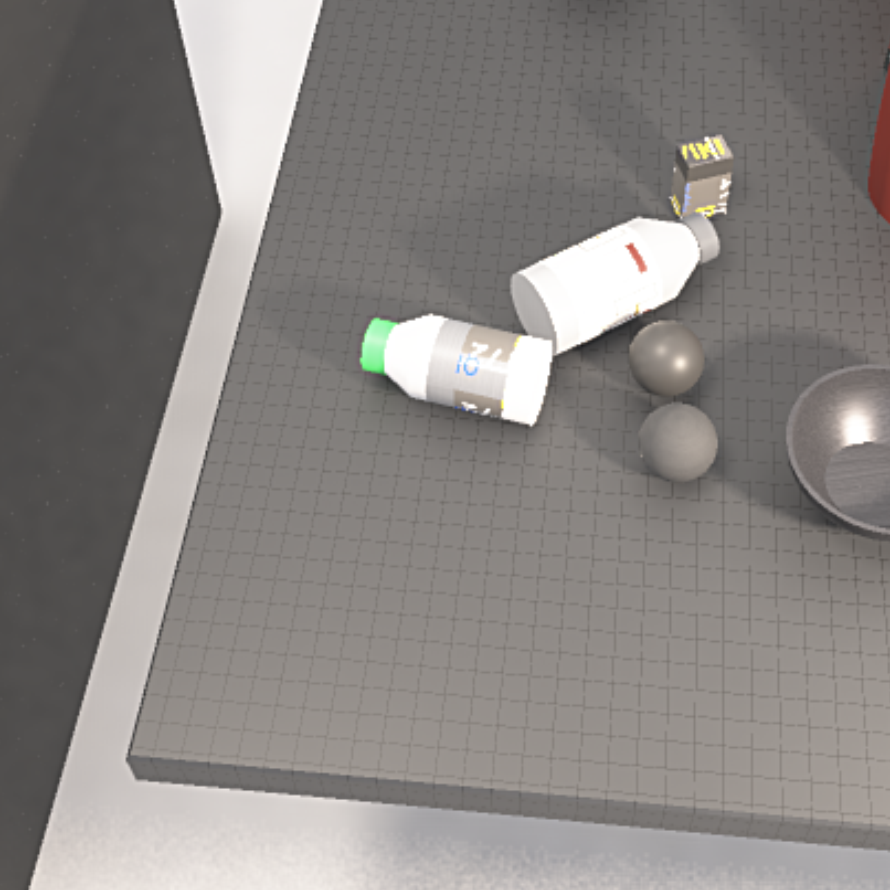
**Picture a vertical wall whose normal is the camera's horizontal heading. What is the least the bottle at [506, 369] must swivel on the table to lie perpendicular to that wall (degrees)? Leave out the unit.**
70

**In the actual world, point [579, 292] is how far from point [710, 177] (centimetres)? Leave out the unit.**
13

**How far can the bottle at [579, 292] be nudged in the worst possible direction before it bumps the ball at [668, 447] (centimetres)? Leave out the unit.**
6

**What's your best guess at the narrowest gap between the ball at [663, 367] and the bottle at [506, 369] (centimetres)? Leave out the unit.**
4

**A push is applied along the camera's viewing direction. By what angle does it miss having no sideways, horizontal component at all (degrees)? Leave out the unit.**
33

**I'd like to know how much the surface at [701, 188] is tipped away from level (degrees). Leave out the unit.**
90

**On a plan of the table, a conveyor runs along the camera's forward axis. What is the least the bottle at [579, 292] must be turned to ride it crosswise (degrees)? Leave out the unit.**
29

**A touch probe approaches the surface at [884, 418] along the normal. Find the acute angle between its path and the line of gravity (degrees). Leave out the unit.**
48

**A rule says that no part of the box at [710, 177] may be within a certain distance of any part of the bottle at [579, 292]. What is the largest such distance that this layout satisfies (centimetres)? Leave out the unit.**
2

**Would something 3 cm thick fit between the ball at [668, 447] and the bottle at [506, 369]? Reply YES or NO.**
YES

